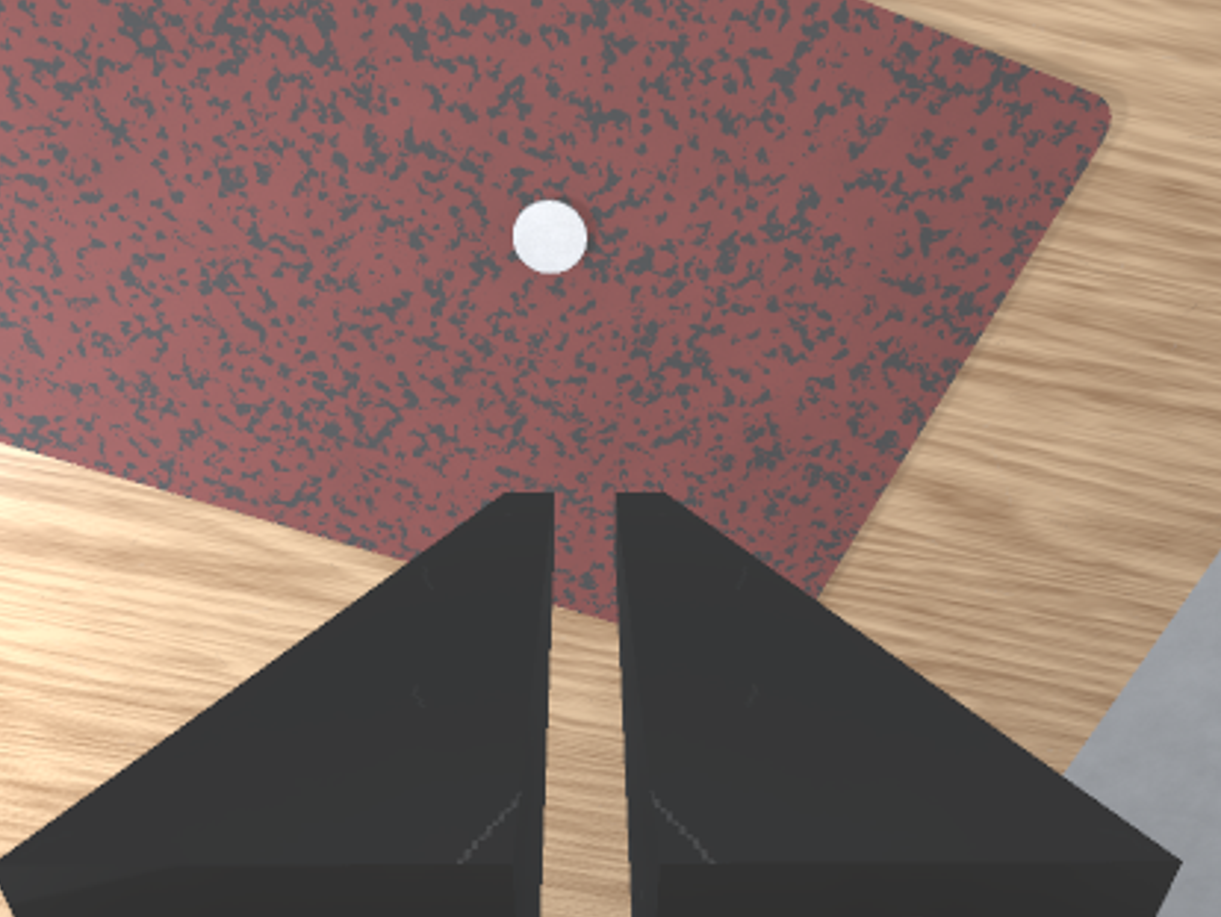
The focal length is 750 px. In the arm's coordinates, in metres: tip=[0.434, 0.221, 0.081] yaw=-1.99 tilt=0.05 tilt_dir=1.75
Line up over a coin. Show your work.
Coin: pixel (550, 237)
Spot straight below the gripper: (600, 245)
Offset right in the picture ≈ -0.016 m
Offset up in the picture ≈ 0.004 m
Picture right, in the arm's axes = (cos(yaw), sin(yaw)) = (cos(-1.99), sin(-1.99)) = (-0.407, -0.913)
Picture up, in the arm's axes = (-sin(yaw), cos(yaw)) = (0.913, -0.407)
Move = offset right × picture right + offset up × picture up = -0.016 × (-0.407, -0.913) + 0.004 × (0.913, -0.407) = (0.010, 0.013) m
Target = tip + move = (0.434, 0.221) + (0.010, 0.013) = (0.444, 0.234) m
Distance to move = √(0.010² + 0.013²) = 0.016 m
Lined up before the move (within 0.02 m)? 0.016 < 0.02, so yes
